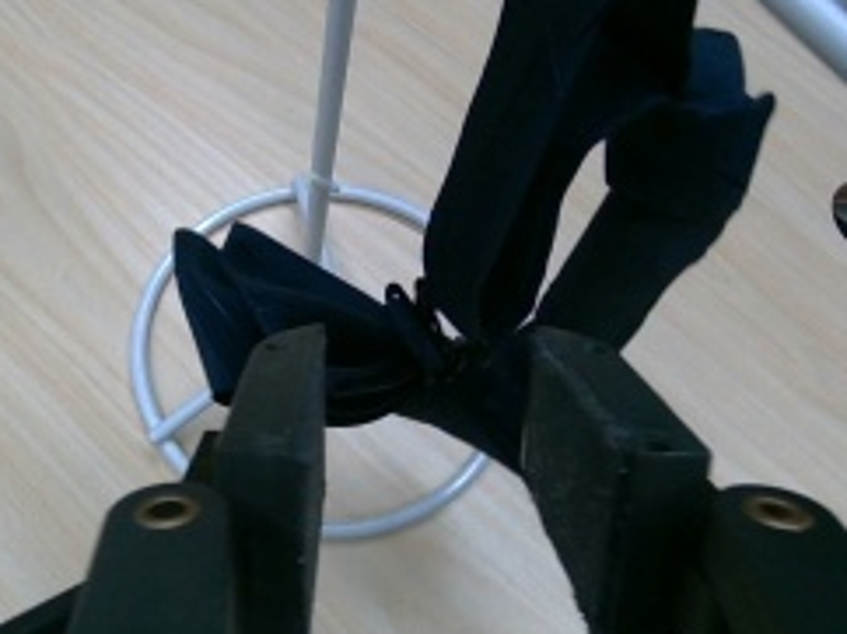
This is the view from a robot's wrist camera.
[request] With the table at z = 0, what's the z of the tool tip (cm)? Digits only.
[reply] 14.6
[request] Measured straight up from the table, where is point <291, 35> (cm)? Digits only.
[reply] 0.0
